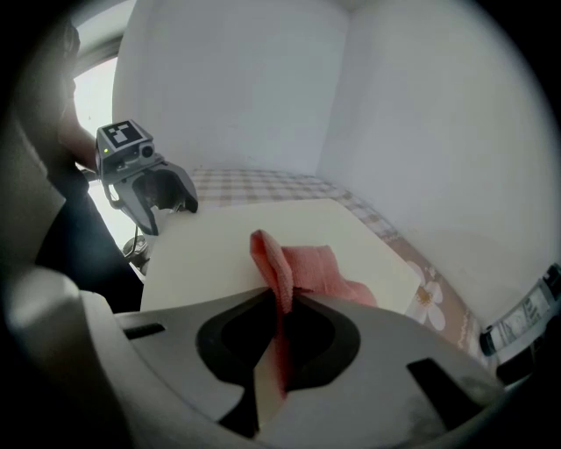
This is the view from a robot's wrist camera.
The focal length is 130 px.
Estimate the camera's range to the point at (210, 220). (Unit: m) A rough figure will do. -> Estimated at 0.18 m.
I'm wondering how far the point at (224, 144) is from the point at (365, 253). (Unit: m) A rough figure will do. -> Roughly 0.69 m.
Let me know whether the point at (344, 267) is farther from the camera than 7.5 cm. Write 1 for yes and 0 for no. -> 1
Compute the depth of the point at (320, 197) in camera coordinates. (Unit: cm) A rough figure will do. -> I'd say 48 cm.
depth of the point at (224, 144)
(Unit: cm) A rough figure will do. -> It's 55 cm away.
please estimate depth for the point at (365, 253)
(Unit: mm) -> 177 mm from the camera.
